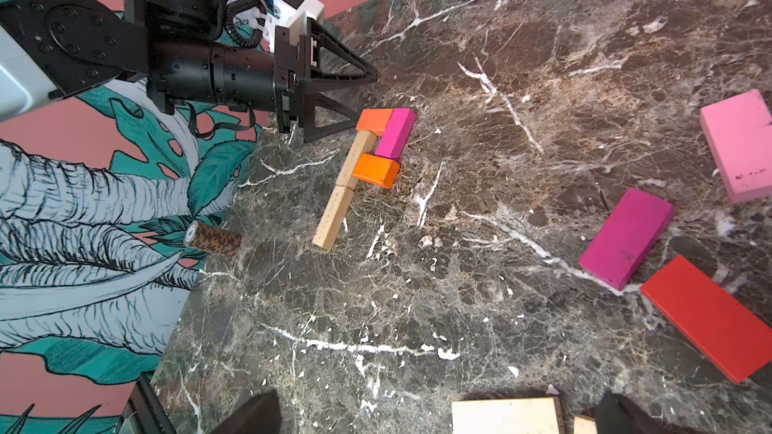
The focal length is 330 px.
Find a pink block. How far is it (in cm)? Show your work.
Pixel: (756, 164)
Opposite edges: (730, 98), (769, 195)
Span in the image = sqrt((769 - 730)**2 + (195 - 98)**2) = 105 px
Real span ~ 6.2 cm
Depth = focal length * real span / span in the image = 330 * 6.2 / 105 = 19.5 cm
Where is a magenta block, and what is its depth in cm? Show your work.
Pixel: (402, 120)
Opposite edges: (386, 157), (407, 108)
Span in the image = sqrt((407 - 386)**2 + (157 - 108)**2) = 53 px
Real span ~ 6.0 cm
Depth = focal length * real span / span in the image = 330 * 6.0 / 53 = 37.4 cm
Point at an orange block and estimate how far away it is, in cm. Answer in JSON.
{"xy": [376, 170], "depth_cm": 38.0}
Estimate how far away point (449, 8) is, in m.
0.431
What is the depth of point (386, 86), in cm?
45.3
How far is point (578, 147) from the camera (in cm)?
26.7
